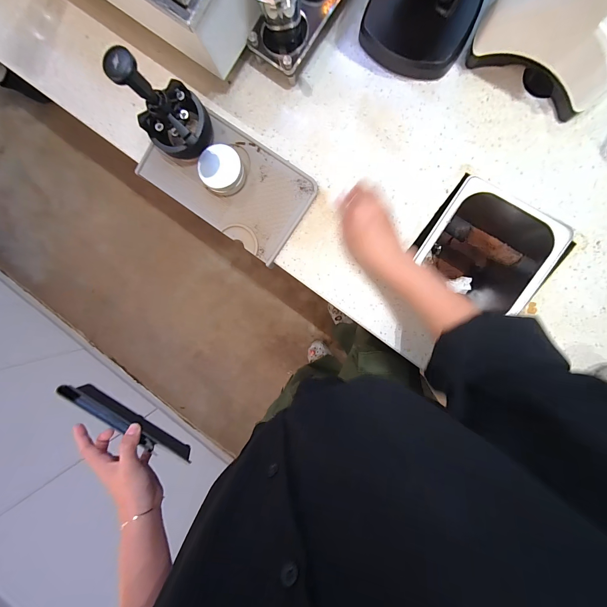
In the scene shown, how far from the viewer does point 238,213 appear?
430mm

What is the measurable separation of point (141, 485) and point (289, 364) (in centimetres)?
92.7

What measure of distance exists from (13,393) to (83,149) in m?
1.031

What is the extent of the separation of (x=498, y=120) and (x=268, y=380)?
115.3 centimetres

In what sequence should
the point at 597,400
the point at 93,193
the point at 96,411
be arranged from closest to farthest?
the point at 597,400
the point at 96,411
the point at 93,193

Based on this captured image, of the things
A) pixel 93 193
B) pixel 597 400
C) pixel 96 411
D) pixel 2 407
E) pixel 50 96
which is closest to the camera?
pixel 597 400

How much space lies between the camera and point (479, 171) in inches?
15.17

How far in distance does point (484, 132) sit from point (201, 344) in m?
1.220

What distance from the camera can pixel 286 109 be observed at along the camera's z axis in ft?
1.354

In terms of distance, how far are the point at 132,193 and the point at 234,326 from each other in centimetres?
75.3

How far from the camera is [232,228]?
429 millimetres

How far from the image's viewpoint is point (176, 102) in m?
0.370

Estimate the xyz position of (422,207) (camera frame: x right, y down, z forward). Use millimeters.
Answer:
(171, -137, 399)

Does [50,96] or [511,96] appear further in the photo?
[50,96]

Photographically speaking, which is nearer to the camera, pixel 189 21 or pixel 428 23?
pixel 189 21

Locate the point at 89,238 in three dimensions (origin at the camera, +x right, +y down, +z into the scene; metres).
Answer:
(-1.070, -0.323, 1.391)

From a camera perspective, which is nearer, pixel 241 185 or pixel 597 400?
pixel 597 400

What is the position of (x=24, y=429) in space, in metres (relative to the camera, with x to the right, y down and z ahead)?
(-1.145, 0.515, 1.144)

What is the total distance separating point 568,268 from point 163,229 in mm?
1381

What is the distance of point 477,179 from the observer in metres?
0.386

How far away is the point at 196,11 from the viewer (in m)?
0.308

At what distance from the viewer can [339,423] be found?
251 millimetres

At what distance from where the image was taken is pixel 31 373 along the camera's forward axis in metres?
1.126
